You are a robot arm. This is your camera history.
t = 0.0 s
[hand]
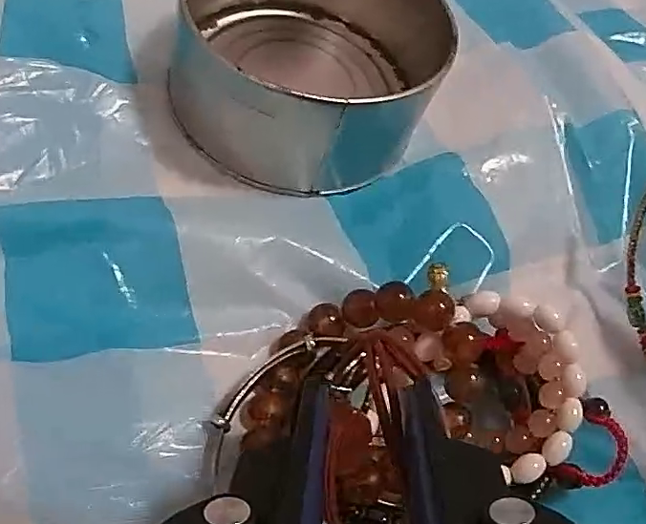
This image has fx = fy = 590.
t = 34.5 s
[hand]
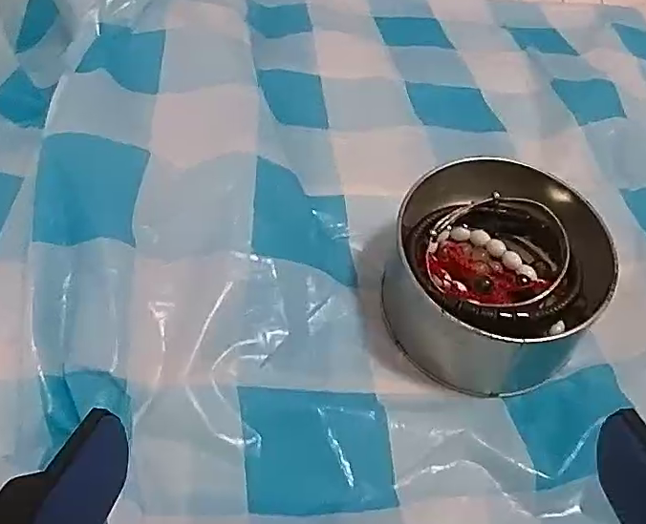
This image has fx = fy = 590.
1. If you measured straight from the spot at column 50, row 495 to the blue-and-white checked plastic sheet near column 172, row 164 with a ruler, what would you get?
Best guess: 7.9 inches.
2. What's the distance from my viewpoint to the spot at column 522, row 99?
Somewhere near 14.8 inches.
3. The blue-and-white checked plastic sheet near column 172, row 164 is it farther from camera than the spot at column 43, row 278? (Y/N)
Y.
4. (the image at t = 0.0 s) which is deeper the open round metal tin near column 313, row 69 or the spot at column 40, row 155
Looks like the open round metal tin near column 313, row 69.
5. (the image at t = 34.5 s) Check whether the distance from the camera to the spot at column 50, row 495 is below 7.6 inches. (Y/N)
Y.
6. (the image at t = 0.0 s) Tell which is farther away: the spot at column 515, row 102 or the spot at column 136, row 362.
The spot at column 515, row 102 is farther.
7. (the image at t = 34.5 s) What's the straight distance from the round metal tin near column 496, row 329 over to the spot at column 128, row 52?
I get 9.7 inches.
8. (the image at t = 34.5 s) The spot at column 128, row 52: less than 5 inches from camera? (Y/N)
N.
